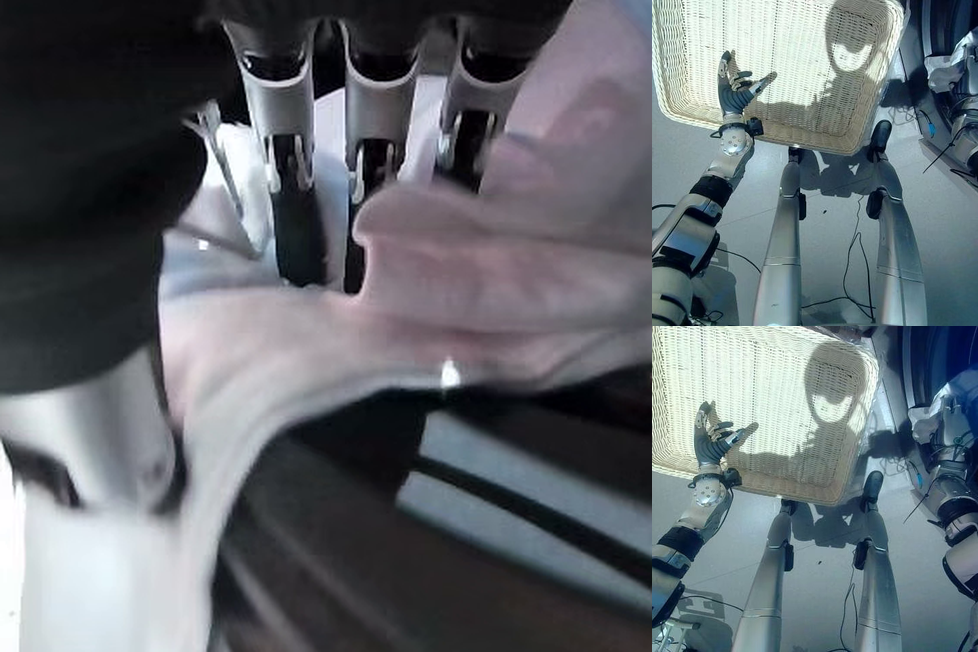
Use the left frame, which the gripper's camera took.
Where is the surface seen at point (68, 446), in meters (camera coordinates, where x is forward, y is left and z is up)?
(0.081, 0.039, -0.018)

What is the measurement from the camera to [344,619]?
9.9 cm

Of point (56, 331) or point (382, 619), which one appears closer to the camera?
point (56, 331)

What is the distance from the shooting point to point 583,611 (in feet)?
0.333

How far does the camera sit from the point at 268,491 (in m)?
0.111

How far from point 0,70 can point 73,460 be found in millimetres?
59

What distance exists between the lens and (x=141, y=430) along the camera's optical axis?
84mm

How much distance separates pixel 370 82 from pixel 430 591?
0.103m

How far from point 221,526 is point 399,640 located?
0.038 meters

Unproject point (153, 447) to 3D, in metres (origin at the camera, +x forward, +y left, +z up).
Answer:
(0.089, 0.028, -0.020)

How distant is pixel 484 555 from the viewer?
0.352 ft

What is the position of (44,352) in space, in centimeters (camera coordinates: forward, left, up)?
(6.6, 3.4, -0.3)

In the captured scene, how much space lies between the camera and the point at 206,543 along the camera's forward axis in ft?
0.344

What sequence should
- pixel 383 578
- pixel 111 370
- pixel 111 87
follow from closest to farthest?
pixel 111 87 → pixel 111 370 → pixel 383 578

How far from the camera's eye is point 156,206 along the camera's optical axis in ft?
0.199

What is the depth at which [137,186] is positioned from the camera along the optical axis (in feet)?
0.192

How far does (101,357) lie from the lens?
7.0cm

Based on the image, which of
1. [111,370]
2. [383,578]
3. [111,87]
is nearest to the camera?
[111,87]

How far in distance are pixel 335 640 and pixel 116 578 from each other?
1.65 inches

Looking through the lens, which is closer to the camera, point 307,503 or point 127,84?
point 127,84

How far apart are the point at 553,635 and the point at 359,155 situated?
10.2 cm

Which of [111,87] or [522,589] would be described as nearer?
[111,87]
